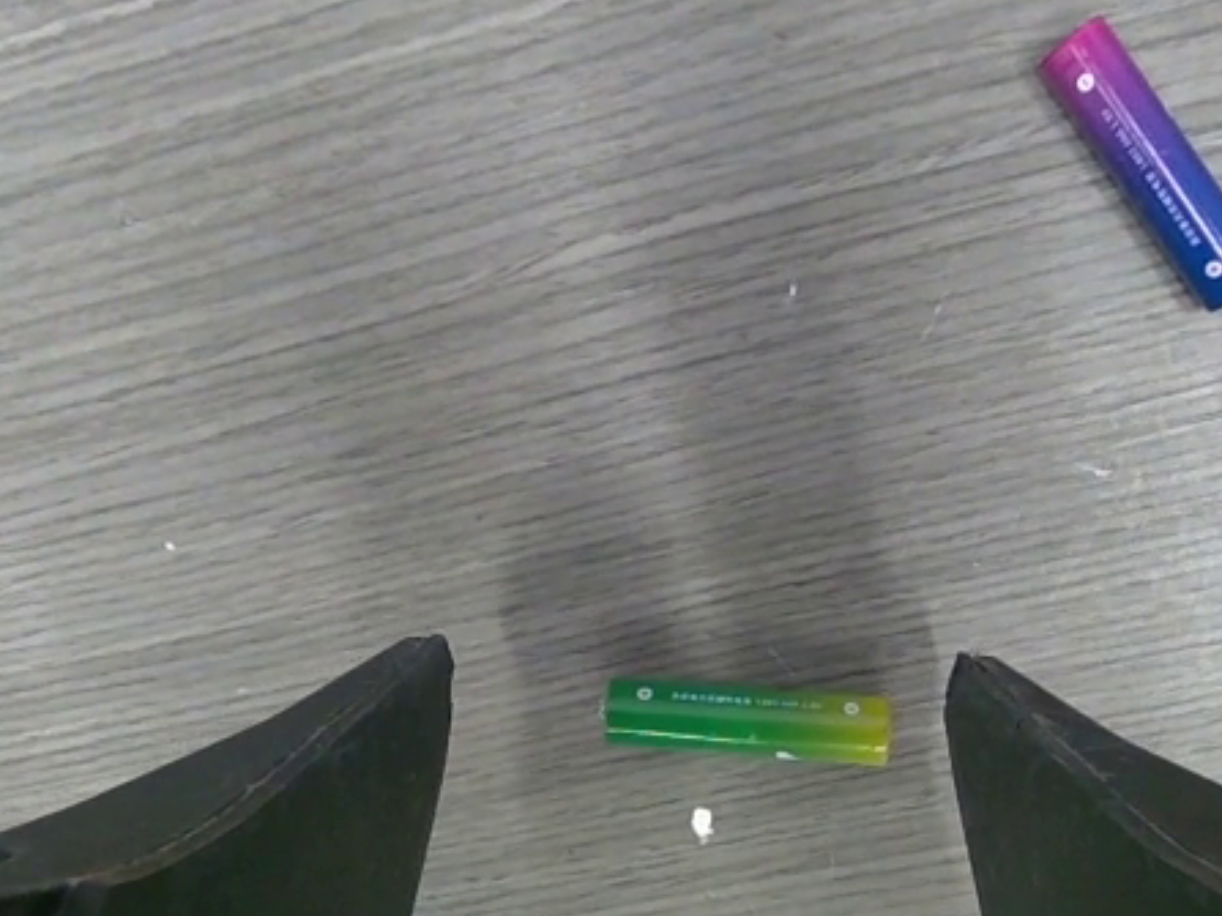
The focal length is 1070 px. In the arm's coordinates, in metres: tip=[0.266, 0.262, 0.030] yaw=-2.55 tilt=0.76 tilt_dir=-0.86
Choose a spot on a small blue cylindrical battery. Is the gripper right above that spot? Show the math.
Small blue cylindrical battery: at (1089, 72)
Spot straight below the gripper: (709, 652)
Gap right in the picture ≈ 0.052 m
Gap up in the picture ≈ 0.082 m
Picture right, in the arm's axes = (cos(yaw), sin(yaw)) = (cos(-2.55), sin(-2.55)) = (-0.830, -0.558)
Picture up, in the arm's axes = (-sin(yaw), cos(yaw)) = (0.558, -0.830)
Move = gap right × picture right + gap up × picture up = 0.052 × (-0.830, -0.558) + 0.082 × (0.558, -0.830) = (0.003, -0.097) m
New position = tip + move = (0.266, 0.262) + (0.003, -0.097) = (0.269, 0.165) m
Distance to move = √(0.003² + (-0.097)²) = 0.097 m
Lined up (within 0.02 m)? 0.097 ≥ 0.02, so no
